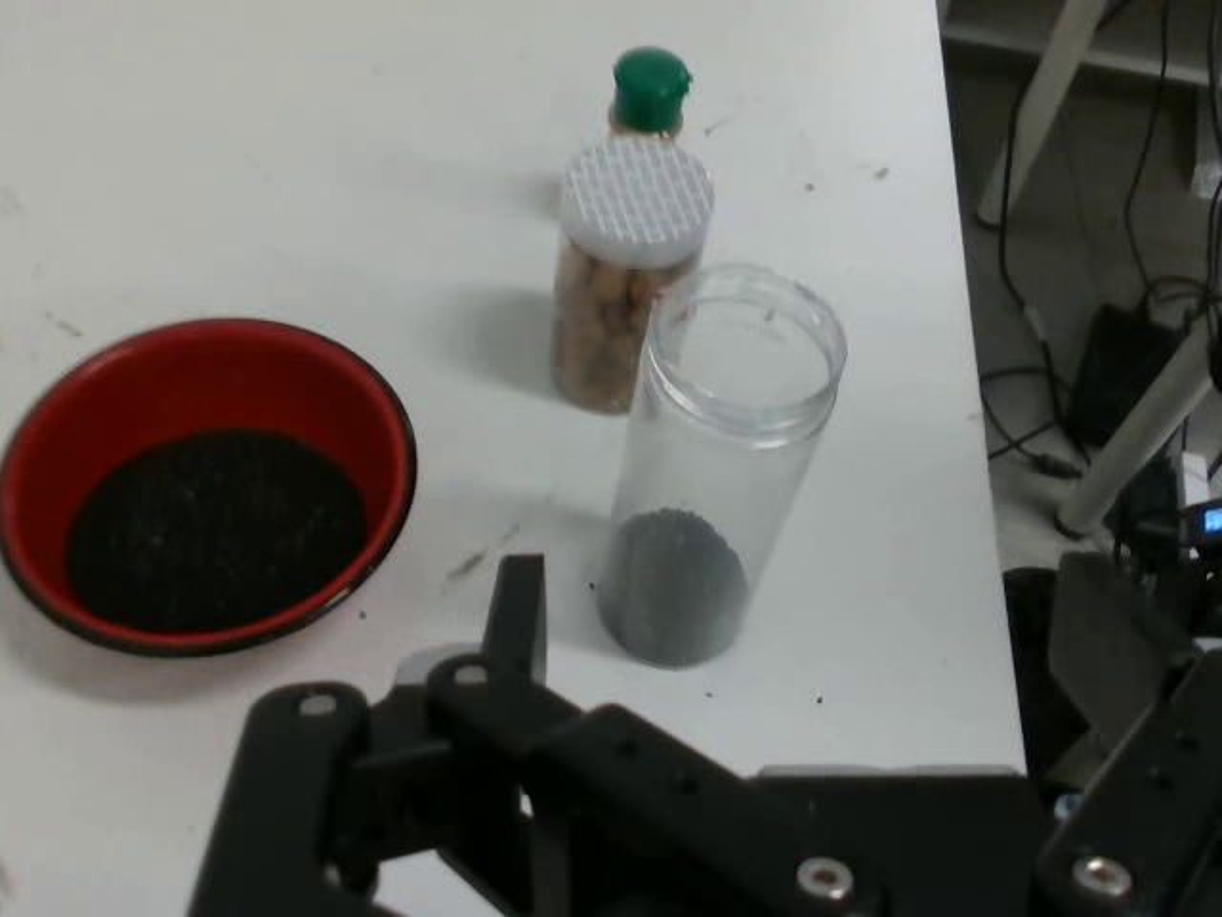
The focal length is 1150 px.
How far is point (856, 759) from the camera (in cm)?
46.7
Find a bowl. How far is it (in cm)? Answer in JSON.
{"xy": [115, 365], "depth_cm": 47.7}
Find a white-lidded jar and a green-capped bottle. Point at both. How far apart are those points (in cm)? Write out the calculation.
White-lidded jar: at (629, 251), depth ≈ 46.7 cm
Green-capped bottle: at (650, 81), depth ≈ 54.8 cm
Gap in the image plane ≈ 9.5 cm
Depth gap = 54.8 − 46.7 = 8.1 cm
Total distance = √(gap in the image plane² + depth gap²) = √(9.5² + 8.1²) = 12.5 cm
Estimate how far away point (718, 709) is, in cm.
47.4
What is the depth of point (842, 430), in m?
0.564
